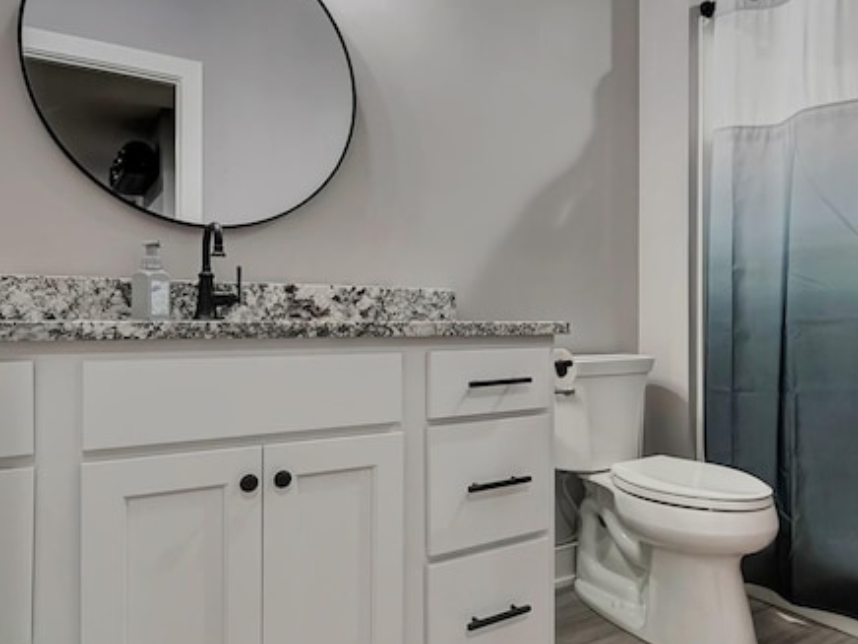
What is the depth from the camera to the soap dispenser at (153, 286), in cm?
135.4
